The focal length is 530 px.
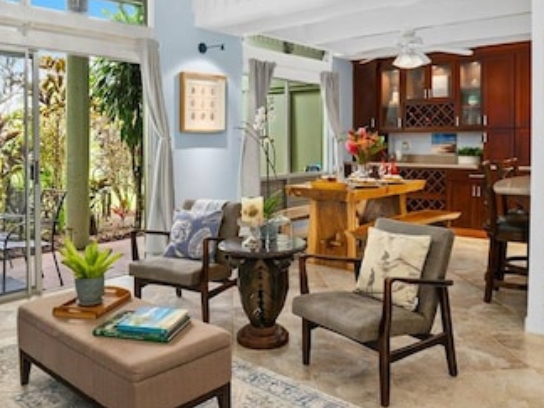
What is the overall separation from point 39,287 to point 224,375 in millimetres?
2837

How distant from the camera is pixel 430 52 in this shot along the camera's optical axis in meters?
7.29

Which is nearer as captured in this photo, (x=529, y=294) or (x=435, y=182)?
(x=529, y=294)

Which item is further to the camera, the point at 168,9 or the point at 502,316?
the point at 168,9

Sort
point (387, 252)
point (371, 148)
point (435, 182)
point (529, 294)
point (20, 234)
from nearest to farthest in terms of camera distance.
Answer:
point (387, 252) < point (529, 294) < point (20, 234) < point (371, 148) < point (435, 182)

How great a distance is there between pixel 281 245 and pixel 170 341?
1.17 meters

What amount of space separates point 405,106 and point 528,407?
18.8 ft

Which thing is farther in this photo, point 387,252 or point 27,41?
point 27,41

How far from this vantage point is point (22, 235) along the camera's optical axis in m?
4.52

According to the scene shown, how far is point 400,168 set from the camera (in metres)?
7.62

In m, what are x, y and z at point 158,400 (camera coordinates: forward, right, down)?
(2.22, -0.46, 0.78)

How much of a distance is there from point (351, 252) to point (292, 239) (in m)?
1.89

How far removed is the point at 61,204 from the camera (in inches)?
231

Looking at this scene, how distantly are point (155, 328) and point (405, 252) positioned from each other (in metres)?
1.43

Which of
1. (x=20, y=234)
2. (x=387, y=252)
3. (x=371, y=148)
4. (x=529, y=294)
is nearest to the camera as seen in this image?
(x=387, y=252)

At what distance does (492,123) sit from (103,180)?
17.1 ft

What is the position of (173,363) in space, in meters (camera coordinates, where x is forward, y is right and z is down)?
(2.27, -0.41, 0.65)

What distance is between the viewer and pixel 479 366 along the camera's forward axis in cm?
315

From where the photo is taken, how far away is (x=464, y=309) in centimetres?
414

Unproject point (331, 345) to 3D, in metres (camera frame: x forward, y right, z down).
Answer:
(3.48, 0.38, 0.89)

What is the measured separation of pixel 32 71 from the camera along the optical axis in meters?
4.41

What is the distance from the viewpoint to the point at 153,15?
5184mm

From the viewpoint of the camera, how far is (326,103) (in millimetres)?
7726
